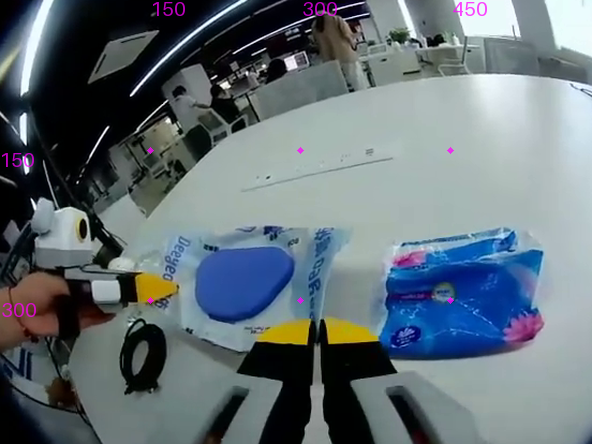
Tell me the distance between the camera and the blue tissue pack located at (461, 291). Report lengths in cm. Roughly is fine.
13 cm
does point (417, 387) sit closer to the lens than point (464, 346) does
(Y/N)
Y
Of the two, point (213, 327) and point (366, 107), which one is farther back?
point (366, 107)
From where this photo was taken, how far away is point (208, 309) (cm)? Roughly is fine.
18 cm
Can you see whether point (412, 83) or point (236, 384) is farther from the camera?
point (412, 83)
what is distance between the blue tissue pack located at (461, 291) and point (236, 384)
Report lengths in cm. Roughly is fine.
16 cm
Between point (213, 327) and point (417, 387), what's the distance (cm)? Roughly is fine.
17 cm
